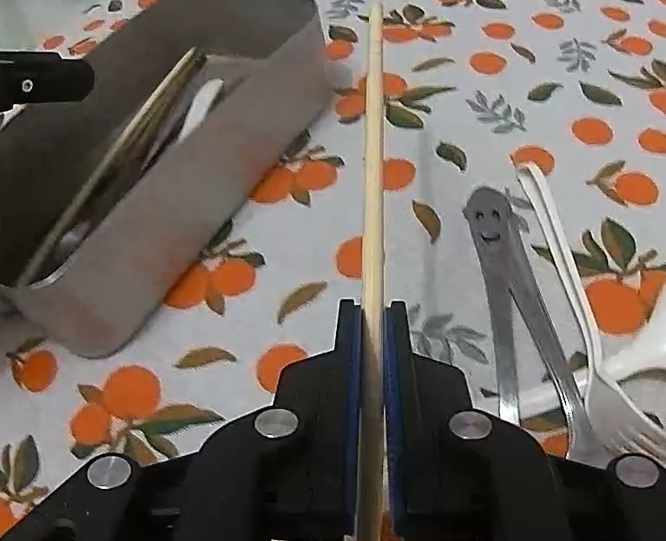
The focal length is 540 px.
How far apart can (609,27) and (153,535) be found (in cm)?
36.0

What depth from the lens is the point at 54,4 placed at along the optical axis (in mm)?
482

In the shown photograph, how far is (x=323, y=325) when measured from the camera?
0.682 feet

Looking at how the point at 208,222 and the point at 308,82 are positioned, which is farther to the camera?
the point at 308,82

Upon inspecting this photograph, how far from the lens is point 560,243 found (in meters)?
0.20

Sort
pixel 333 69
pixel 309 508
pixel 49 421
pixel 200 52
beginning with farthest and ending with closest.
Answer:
pixel 200 52 → pixel 333 69 → pixel 49 421 → pixel 309 508

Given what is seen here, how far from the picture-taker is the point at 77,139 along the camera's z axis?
0.929 feet

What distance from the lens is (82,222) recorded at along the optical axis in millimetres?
261

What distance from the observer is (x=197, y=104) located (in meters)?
0.28

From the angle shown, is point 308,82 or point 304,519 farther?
point 308,82

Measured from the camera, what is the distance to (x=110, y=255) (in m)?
0.19

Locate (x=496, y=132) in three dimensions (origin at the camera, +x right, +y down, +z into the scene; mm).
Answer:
(81, -67, 251)

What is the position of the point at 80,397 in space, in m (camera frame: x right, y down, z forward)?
(-0.106, 0.057, 0.205)

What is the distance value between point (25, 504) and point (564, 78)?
0.34 metres

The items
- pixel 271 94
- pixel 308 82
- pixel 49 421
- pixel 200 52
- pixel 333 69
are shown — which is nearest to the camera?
pixel 49 421

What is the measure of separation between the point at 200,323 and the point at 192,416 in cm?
4.1

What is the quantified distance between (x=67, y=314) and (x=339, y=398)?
0.14 metres

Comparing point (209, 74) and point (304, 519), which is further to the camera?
point (209, 74)

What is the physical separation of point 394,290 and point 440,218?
0.134ft

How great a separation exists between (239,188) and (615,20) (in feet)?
0.88

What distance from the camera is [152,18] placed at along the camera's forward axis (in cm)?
29.3

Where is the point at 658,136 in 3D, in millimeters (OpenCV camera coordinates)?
(167, -64, 231)

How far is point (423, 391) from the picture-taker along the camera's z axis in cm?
9.3
